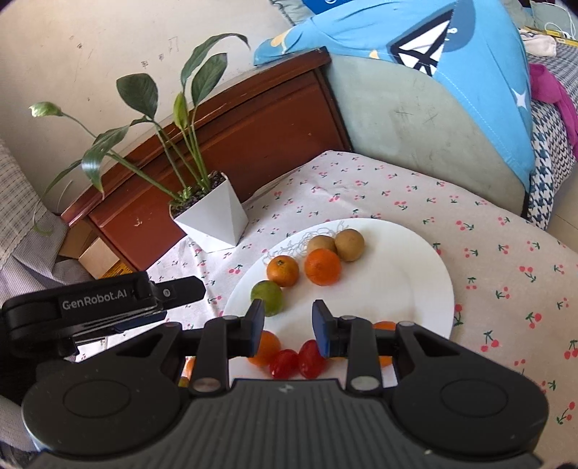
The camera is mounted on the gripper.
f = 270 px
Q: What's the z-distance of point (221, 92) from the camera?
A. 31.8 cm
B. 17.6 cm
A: A
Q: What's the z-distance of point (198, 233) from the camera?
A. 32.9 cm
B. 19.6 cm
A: A
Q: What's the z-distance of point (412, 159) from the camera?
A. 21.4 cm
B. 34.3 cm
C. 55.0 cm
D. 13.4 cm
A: B
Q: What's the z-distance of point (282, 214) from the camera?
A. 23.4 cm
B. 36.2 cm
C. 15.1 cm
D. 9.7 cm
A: B
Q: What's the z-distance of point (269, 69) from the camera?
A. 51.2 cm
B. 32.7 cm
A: B
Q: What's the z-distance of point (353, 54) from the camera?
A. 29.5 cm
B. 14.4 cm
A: A
